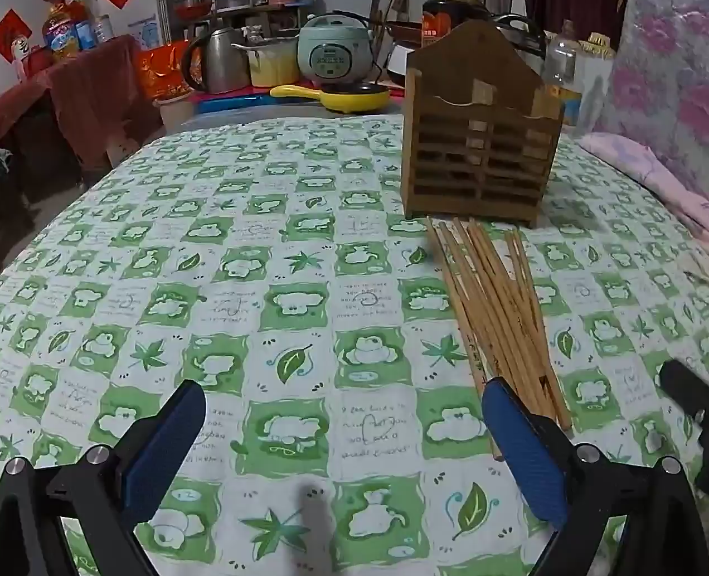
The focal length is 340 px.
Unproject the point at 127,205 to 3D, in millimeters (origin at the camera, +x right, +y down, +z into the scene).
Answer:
(-278, -101, 345)

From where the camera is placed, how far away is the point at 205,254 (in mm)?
271

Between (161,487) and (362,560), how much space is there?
3.78 inches

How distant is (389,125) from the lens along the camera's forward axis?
1.811ft

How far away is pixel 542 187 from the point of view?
0.967ft

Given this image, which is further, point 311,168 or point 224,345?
point 311,168

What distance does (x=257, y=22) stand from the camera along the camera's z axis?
5.044ft

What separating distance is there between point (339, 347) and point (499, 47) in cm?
31.8

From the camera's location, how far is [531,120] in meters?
0.252

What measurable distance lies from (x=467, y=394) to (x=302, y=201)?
0.245 metres

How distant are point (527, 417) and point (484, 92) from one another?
28.2 cm

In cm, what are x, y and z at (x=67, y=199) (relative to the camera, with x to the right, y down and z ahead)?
(-160.6, -49.4, 137.3)

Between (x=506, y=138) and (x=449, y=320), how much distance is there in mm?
177

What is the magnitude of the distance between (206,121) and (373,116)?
379 mm

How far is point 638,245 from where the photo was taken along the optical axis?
1.012 ft

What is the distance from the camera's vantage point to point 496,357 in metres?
0.199

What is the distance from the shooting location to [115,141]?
1447 mm

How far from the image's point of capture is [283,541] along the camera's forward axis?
0.119 meters

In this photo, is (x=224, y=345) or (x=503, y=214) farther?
(x=503, y=214)

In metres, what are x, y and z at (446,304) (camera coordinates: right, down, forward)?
(0.065, 0.011, 0.236)

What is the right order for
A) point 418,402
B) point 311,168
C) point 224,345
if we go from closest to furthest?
1. point 418,402
2. point 224,345
3. point 311,168

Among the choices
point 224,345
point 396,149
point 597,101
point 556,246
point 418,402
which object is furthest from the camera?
point 597,101

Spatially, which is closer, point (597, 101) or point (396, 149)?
point (396, 149)
